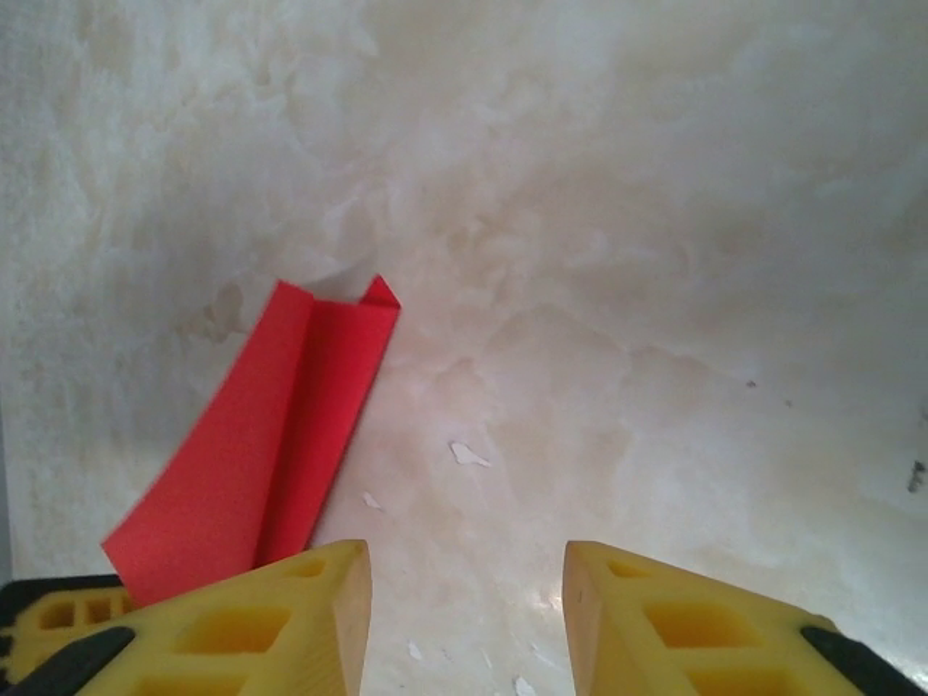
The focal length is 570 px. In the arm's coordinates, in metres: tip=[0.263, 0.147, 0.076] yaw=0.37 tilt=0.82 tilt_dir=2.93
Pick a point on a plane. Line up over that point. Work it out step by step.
Plane: pixel (268, 442)
Where the gripper would land: (644, 487)
Gap right in the picture ≈ -0.117 m
Gap up in the picture ≈ 0.002 m
Picture right, in the arm's axes = (cos(yaw), sin(yaw)) = (cos(0.37), sin(0.37)) = (0.932, 0.362)
Picture up, in the arm's axes = (-sin(yaw), cos(yaw)) = (-0.362, 0.932)
Move = gap right × picture right + gap up × picture up = -0.117 × (0.932, 0.362) + 0.002 × (-0.362, 0.932) = (-0.110, -0.040) m
New position = tip + move = (0.263, 0.147) + (-0.110, -0.040) = (0.153, 0.107) m
Length of the move = √((-0.110)² + (-0.040)²) = 0.117 m
Lined up to begin with (within 0.02 m)? 0.117 ≥ 0.02, so no
